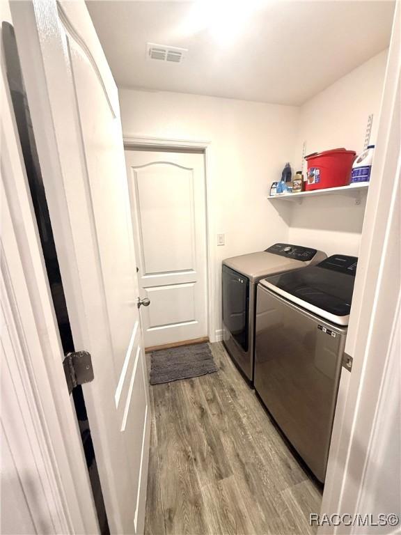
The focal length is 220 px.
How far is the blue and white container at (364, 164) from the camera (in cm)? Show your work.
Edges: (368, 145), (362, 182)
Physical size ≈ 22.9 cm
Apparent size = sqrt((368 - 362)^2 + (182 - 145)^2) = 37 px
Depth = focal length * physical size / apparent size = 220 * 22.9 / 37 = 136.2 cm
